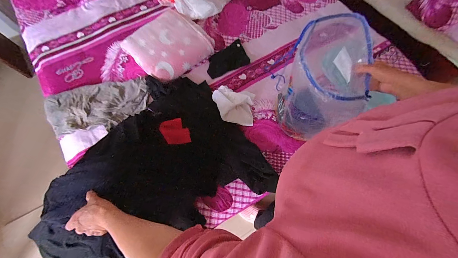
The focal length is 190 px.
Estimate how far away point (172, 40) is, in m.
0.94
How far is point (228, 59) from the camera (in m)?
1.04
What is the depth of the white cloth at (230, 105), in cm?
93.2
